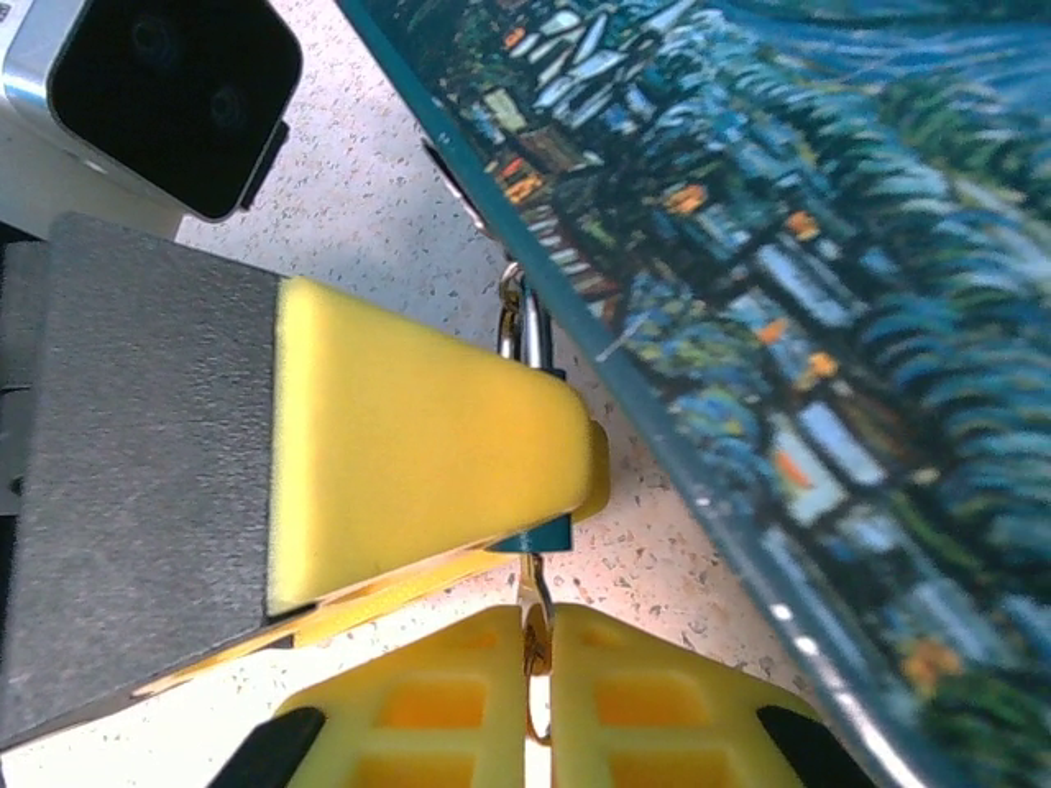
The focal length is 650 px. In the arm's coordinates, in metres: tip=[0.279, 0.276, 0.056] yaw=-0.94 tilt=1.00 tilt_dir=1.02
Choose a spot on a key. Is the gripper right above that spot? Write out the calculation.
Key: at (531, 632)
Where the gripper would land: (537, 639)
Error right in the image ~ 0.006 m
Error up in the image ~ -0.001 m
Image right, in the arm's axes = (cos(yaw), sin(yaw)) = (cos(-0.94), sin(-0.94)) = (0.590, -0.808)
Image up, in the arm's axes = (-sin(yaw), cos(yaw)) = (0.808, 0.590)
Move = error right * image right + error up * image up = 0.006 * (0.590, -0.808) + (-0.001) * (0.808, 0.590) = (0.003, -0.005) m
Target = tip + move = (0.279, 0.276) + (0.003, -0.005) = (0.282, 0.271) m
Distance to move = sqrt(0.003**2 + (-0.005)**2) = 0.006 m
Lined up (within 0.02 m)? 0.006 < 0.02, so yes
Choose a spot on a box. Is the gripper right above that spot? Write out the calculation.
Box: at (856, 329)
Where the gripper would land: (537, 639)
Error right in the image ~ 0.051 m
Error up in the image ~ 0.019 m
Image right, in the arm's axes = (cos(yaw), sin(yaw)) = (cos(-0.94), sin(-0.94)) = (0.590, -0.808)
Image up, in the arm's axes = (-sin(yaw), cos(yaw)) = (0.808, 0.590)
Move = error right * image right + error up * image up = 0.051 * (0.590, -0.808) + 0.019 * (0.808, 0.590) = (0.045, -0.030) m
Target = tip + move = (0.279, 0.276) + (0.045, -0.030) = (0.324, 0.246) m
Distance to move = sqrt(0.045**2 + (-0.030)**2) = 0.054 m
Lined up (within 0.02 m)? 0.054 >= 0.02, so no
